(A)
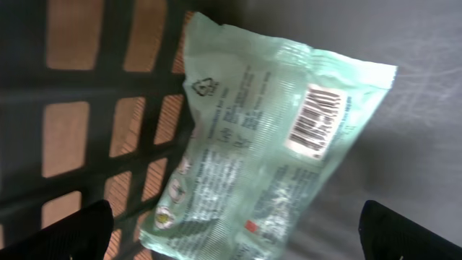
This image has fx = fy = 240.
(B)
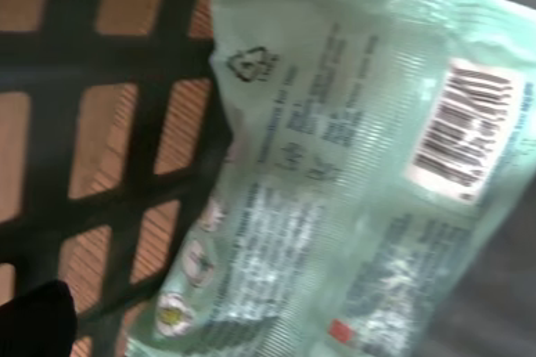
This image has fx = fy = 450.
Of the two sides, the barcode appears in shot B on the right.
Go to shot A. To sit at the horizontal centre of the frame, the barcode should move left.
